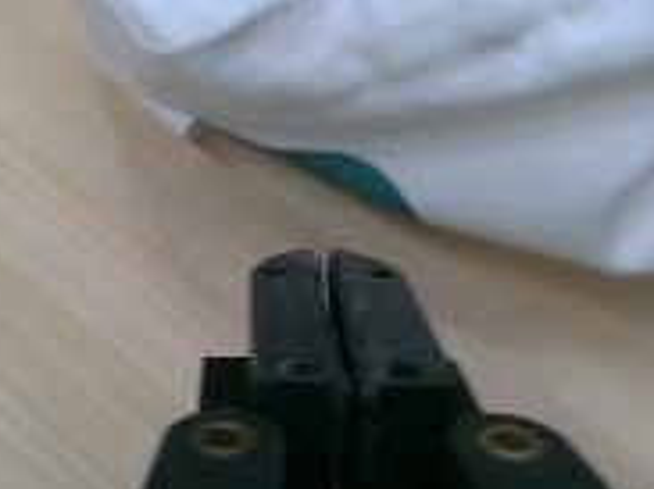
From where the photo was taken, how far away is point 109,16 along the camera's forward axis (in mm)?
174

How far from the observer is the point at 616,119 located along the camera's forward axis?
0.517ft

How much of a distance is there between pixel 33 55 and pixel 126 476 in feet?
0.410

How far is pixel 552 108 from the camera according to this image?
156mm

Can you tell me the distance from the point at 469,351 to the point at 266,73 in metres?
0.085

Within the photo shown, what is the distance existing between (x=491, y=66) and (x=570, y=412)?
8.6 cm

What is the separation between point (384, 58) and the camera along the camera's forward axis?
15.0 centimetres

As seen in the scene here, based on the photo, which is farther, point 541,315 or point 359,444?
point 541,315

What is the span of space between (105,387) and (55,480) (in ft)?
0.079

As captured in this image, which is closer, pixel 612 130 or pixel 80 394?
pixel 612 130

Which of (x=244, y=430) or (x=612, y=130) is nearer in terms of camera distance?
(x=244, y=430)

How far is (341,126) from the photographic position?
16.7 centimetres

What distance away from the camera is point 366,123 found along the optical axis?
0.539ft

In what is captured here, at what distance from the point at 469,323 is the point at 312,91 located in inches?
2.89

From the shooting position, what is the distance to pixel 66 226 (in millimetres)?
199

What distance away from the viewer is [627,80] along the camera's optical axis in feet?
0.487

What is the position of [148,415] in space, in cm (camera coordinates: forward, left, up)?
(18.1, 4.3, -4.1)

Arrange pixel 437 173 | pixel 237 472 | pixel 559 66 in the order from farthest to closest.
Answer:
pixel 437 173, pixel 559 66, pixel 237 472

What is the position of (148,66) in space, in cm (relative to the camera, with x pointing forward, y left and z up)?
(17.0, 4.0, 4.0)

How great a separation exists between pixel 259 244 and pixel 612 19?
0.098 metres

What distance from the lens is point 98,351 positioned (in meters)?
0.186

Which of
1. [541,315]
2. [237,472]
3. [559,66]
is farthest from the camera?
[541,315]

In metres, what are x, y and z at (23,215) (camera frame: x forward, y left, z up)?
(0.200, 0.081, 0.008)
